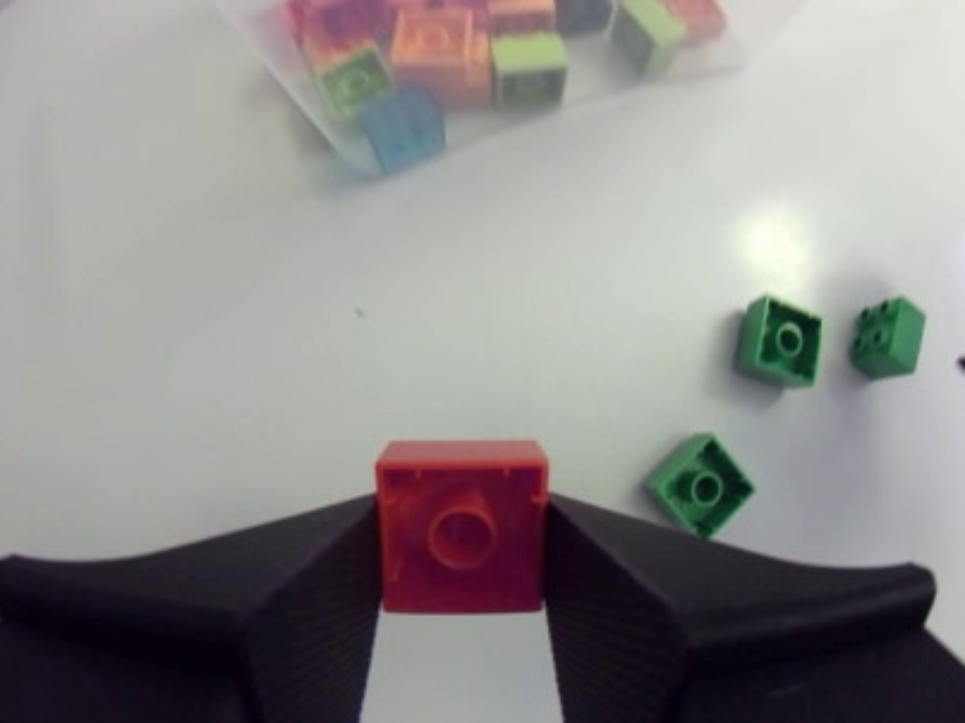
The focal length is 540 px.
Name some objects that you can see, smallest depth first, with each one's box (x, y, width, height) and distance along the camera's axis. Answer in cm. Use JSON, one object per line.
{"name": "orange toy block", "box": [388, 10, 86, 79], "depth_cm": 15.6}
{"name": "green toy block", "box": [316, 45, 77, 77], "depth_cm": 16.3}
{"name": "green toy block", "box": [850, 297, 77, 81], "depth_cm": 18.7}
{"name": "green toy block", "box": [491, 34, 77, 74], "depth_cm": 19.0}
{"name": "green toy block", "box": [735, 297, 86, 91], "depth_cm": 19.7}
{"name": "green toy block", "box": [644, 433, 110, 106], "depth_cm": 19.8}
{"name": "blue toy block", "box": [359, 86, 86, 86], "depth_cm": 20.3}

